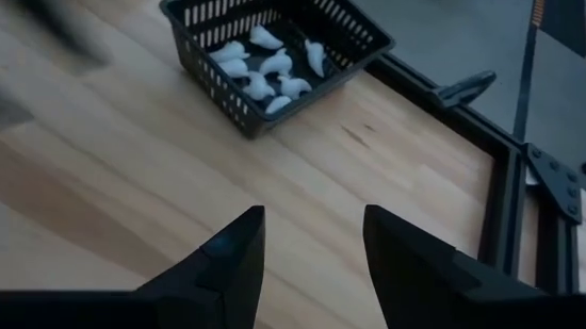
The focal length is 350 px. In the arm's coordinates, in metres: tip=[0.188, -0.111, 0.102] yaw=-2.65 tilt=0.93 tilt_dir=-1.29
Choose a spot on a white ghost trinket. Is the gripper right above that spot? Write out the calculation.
White ghost trinket: at (263, 38)
Where the gripper would land: (246, 287)
Gap right in the picture ≈ 0.001 m
Gap up in the picture ≈ 0.205 m
Picture right, in the arm's axes = (cos(yaw), sin(yaw)) = (cos(-2.65), sin(-2.65)) = (-0.882, -0.472)
Picture up, in the arm's axes = (-sin(yaw), cos(yaw)) = (0.472, -0.882)
Move = gap right · picture right + gap up · picture up = 0.001 · (-0.882, -0.472) + 0.205 · (0.472, -0.882) = (0.096, -0.181) m
Target = tip + move = (0.188, -0.111) + (0.096, -0.181) = (0.284, -0.292) m
Length of the move = √(0.096² + (-0.181)²) = 0.205 m
Lined up (within 0.02 m)? 0.205 ≥ 0.02, so no
